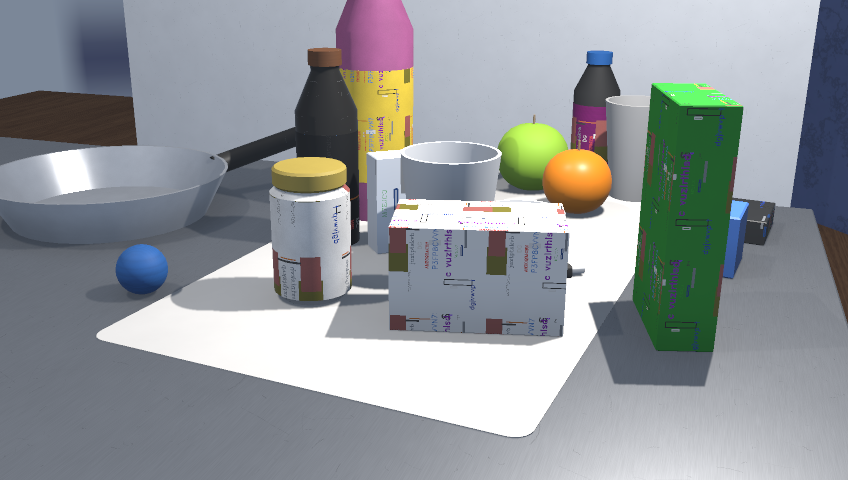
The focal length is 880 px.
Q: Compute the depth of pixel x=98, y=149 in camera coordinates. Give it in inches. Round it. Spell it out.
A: Thirty-nine inches.
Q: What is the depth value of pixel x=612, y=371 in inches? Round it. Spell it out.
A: Twenty-three inches.
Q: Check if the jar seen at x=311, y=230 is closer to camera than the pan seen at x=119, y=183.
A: Yep.
